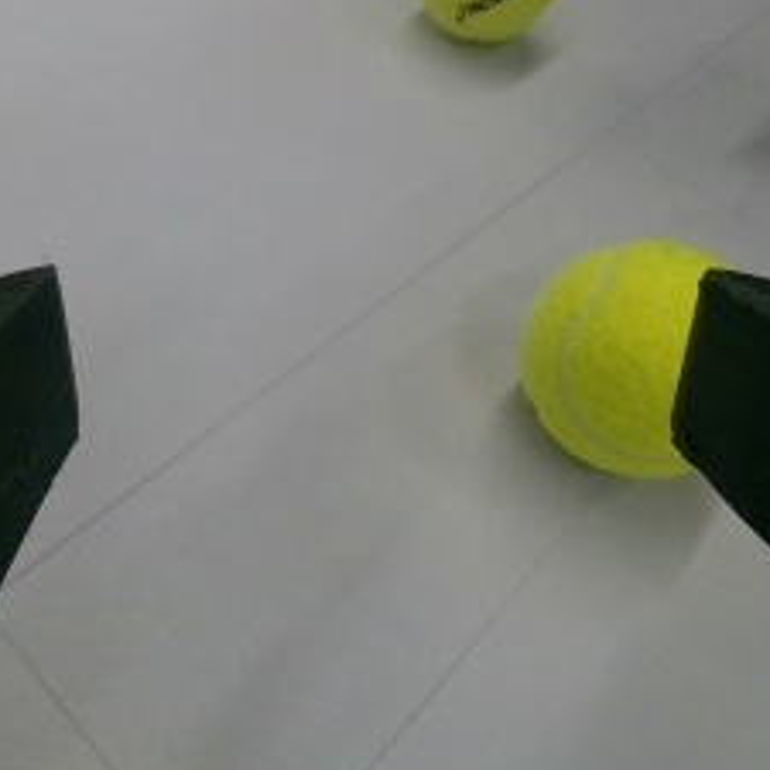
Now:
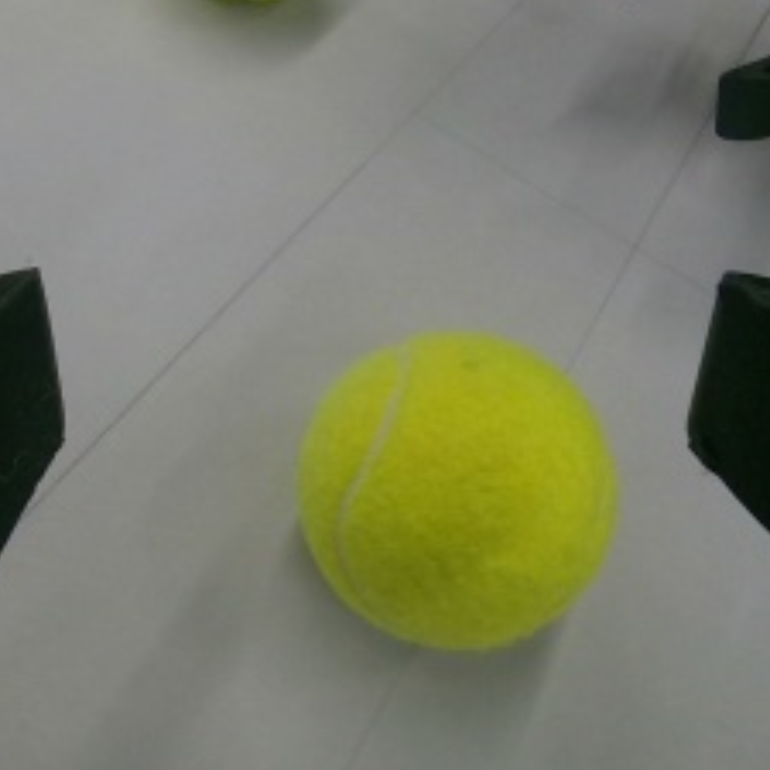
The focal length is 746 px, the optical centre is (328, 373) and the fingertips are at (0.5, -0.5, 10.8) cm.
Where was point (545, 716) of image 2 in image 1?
[705, 563]
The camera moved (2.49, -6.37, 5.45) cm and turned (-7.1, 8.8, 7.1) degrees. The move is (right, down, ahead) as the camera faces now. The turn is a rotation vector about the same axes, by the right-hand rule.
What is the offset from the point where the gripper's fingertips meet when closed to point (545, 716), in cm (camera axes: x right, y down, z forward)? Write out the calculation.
In image 1: (705, 563)
Lens distortion: small
Corrected for the turn = (705, 563) rotated by (7.1, -8.8, -7.1) degrees = (578, 421)
Disparity in y = 421 - 716 = -295 px
Pixels from centre = 421 - 373 = 48 px
Depth = (focal length * move down - pixels from centre * move ahead) / disparity = (746 * (-6.37) - 48 * 5.45) / (-295) = (-4752.02 - 261.6) / (-295) = -5013.62 / (-295) = 17.0 cm
Right of the camera = (x - centre x) * depth / focal length = (545 - 328) * 17.0 / 746 = 4.9 cm
Down from the camera = (y - centre y) * depth / focal length = (716 - 373) * 17.0 / 746 = 7.8 cm
Offset = (right, down, depth) - fingertips = (4.9, 7.8, 17.0) - (0.5, -0.5, 10.8) = (4.4, 8.3, 6.2) cm
Between the fingers? no
